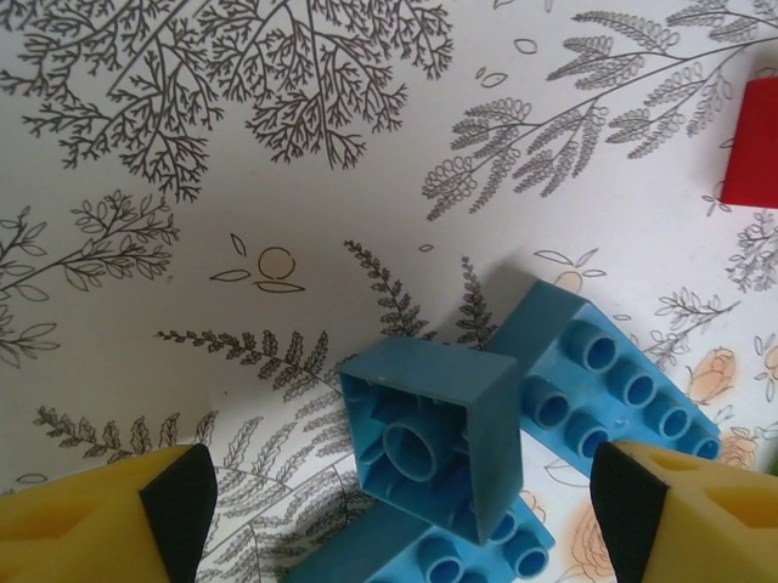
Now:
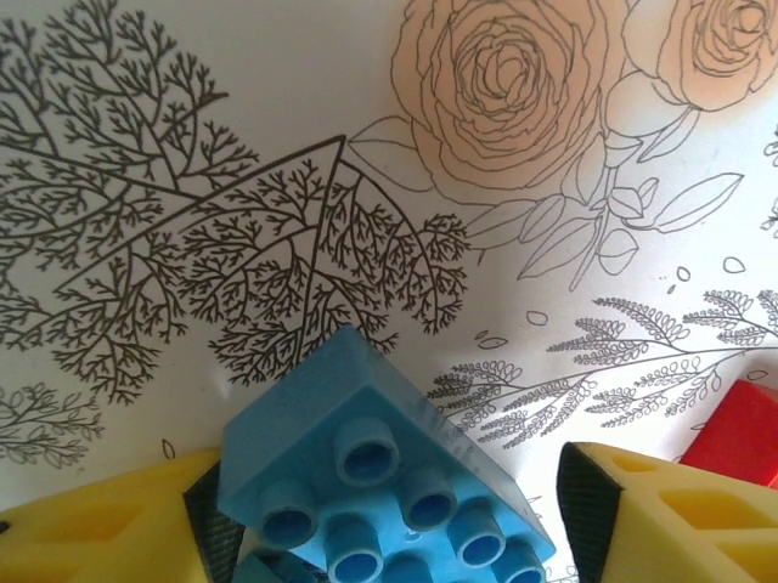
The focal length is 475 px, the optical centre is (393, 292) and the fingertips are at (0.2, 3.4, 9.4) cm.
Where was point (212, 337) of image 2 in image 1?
[246, 116]
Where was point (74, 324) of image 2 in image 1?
[131, 125]
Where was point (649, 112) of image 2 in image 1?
out of view
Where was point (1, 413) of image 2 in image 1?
[93, 227]
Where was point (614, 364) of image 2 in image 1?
[617, 85]
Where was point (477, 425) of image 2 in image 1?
[508, 173]
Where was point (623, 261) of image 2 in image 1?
out of view
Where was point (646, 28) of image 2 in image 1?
out of view
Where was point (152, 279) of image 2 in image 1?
[183, 67]
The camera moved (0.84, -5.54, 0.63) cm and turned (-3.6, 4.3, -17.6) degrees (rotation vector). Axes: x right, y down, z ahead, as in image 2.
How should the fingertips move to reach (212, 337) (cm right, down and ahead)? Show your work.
In image 1: (246, 116)
Lens distortion: small
With the camera's turn undone = (246, 116) rotated by (3.6, -4.3, 17.6) degrees = (270, 33)
Shift in y = 33 − 337 = -304 px
Pixels from centre = 33 − 292 = -259 px
Depth = (focal length × move down − pixels from centre × move ahead) / shift = (475 × (-5.54) − (-259) × 0.63) / (-304) = (-2631.5 − (-163.17)) / (-304) = -2468.33 / (-304) = 8.1 cm
Right of the camera = (x − centre x) × depth / focal length = (212 − 393) × 8.1 / 475 = -3.1 cm
Down from the camera = (y − centre y) × depth / focal length = (337 − 292) × 8.1 / 475 = 0.8 cm
Offset = (right, down, depth) − fingertips = (-3.1, 0.8, 8.1) − (0.2, 3.4, 9.4) = (-3.3, -2.6, -1.3) cm
If I closed now, would that point be between the fingertips? no
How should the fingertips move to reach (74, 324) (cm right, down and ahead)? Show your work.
In image 1: (131, 125)
Lens distortion: small
With the camera's turn undone = (131, 125) rotated by (3.6, -4.3, 17.6) degrees = (148, 0)
Shift in y = 0 − 324 = -324 px
Pixels from centre = 0 − 292 = -292 px
Depth = (focal length × move down − pixels from centre × move ahead) / shift = (475 × (-5.54) − (-292) × 0.63) / (-324) = (-2631.5 − (-183.96)) / (-324) = -2447.54 / (-324) = 7.6 cm
Right of the camera = (x − centre x) × depth / focal length = (74 − 393) × 7.6 / 475 = -5.1 cm
Down from the camera = (y − centre y) × depth / focal length = (324 − 292) × 7.6 / 475 = 0.5 cm
Offset = (right, down, depth) − fingertips = (-5.1, 0.5, 7.6) − (0.2, 3.4, 9.4) = (-5.3, -2.9, -1.8) cm
If I closed now, would that point be between the fingertips? no
